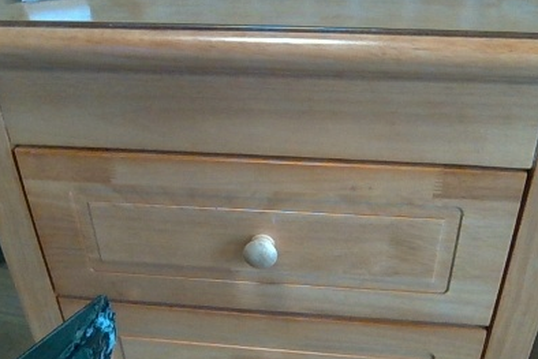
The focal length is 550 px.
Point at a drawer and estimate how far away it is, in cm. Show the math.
Location: (370, 240)
Opposite edges: (36, 222), (506, 248)
Apparent span = sqrt((506 - 36)^2 + (248 - 222)^2) = 471 px
True span ≈ 36.5 cm
Depth = focal length * true span / apparent span = 550 * 36.5 / 471 = 42.6 cm
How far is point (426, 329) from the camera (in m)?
0.450
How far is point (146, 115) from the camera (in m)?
0.371
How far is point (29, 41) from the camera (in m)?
0.341
